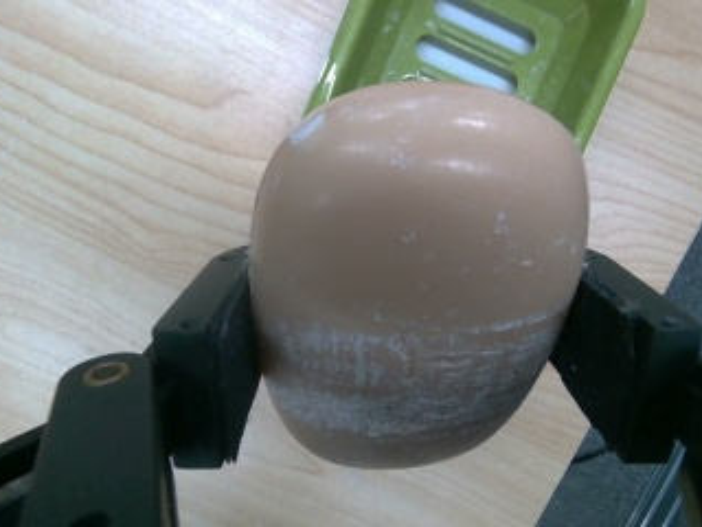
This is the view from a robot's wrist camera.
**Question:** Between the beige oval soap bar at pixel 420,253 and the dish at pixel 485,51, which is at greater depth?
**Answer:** the dish

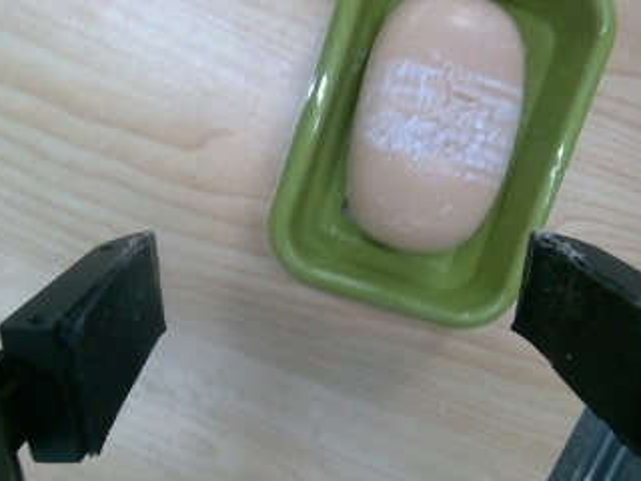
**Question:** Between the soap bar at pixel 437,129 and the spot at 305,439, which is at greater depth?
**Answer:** the spot at 305,439

